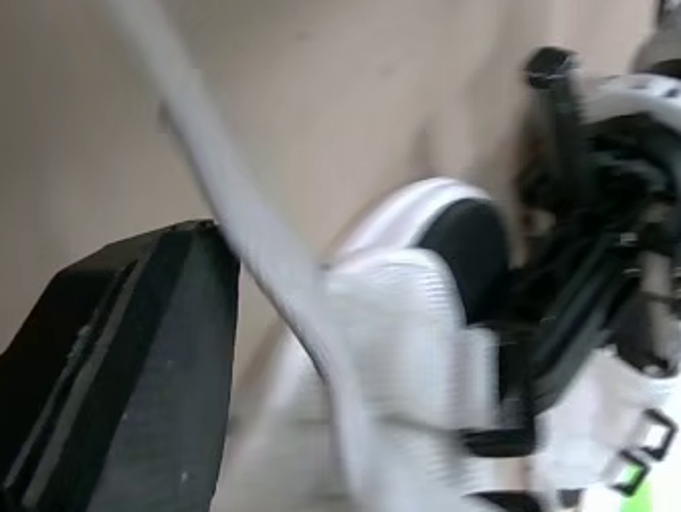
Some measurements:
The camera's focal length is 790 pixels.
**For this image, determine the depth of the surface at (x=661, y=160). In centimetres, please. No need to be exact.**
about 24 cm

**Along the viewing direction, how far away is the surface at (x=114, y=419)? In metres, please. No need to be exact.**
about 0.07 m

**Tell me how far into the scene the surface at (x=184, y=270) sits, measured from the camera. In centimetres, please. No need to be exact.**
about 8 cm

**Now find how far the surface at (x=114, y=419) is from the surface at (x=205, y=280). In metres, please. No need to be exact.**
about 0.03 m

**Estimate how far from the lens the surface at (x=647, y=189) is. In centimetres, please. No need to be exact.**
about 24 cm

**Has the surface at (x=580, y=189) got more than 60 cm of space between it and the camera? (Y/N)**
N

